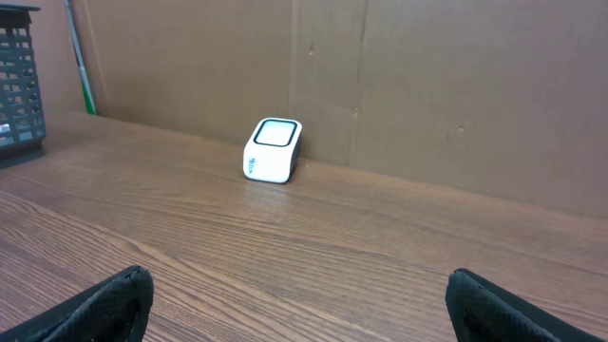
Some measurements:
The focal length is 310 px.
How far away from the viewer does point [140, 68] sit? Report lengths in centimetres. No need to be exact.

82 cm

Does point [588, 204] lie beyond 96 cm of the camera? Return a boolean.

false

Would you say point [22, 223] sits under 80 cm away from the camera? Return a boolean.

true

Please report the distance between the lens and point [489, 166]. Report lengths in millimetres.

544 mm

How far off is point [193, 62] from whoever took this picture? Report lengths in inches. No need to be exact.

29 in

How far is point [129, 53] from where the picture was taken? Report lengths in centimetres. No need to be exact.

81 cm

